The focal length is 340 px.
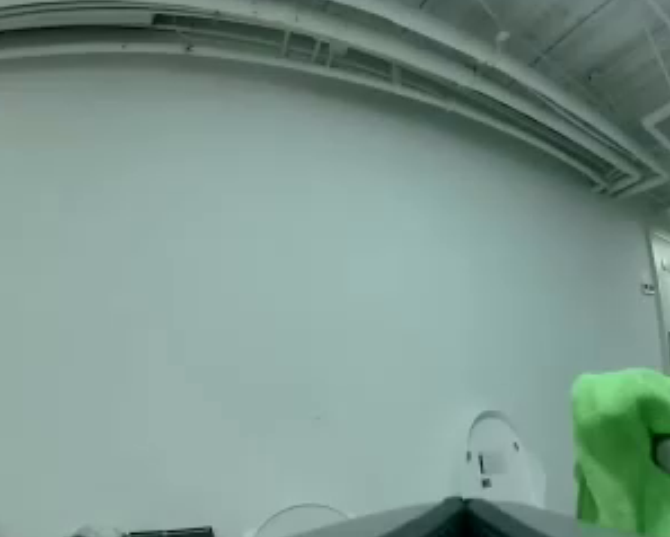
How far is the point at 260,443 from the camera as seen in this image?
1.105 meters

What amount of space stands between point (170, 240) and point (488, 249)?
4.490 feet

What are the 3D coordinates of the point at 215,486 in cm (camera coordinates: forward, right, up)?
(103.0, -44.0, -68.9)

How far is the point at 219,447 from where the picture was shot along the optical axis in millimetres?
1077

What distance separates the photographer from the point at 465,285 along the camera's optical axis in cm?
147.9

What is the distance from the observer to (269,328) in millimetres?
1244

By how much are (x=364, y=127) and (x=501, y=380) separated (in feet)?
4.462

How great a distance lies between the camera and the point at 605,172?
6.241ft

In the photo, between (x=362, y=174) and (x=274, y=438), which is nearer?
(x=274, y=438)

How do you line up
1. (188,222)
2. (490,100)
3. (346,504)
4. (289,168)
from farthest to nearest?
1. (490,100)
2. (289,168)
3. (188,222)
4. (346,504)

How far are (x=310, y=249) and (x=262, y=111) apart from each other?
2.177 ft

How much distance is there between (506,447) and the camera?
1171 millimetres

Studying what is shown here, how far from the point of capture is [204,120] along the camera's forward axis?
144.8 cm

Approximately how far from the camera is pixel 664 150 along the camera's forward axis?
162.7 cm

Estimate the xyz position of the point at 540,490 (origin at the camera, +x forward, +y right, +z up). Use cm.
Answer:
(106.6, 82.5, -95.3)

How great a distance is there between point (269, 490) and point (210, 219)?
38.36 inches

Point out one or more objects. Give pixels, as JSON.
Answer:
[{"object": "cloth", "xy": [646, 452]}]

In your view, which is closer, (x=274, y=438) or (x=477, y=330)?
(x=274, y=438)
